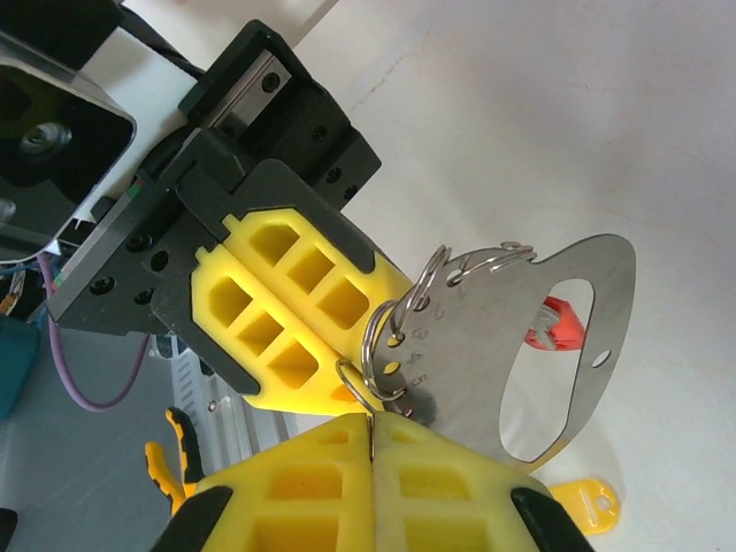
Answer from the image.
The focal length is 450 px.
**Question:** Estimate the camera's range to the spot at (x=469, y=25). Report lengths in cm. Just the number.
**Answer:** 39.1

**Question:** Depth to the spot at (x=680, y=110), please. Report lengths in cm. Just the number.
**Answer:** 25.4

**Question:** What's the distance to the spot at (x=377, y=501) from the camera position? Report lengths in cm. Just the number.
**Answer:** 6.1

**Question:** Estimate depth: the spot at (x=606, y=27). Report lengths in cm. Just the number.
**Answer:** 30.6

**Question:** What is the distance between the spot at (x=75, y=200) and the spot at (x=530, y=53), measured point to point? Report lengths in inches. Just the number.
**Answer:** 13.3

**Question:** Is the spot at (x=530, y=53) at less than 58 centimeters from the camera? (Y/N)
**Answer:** Y.

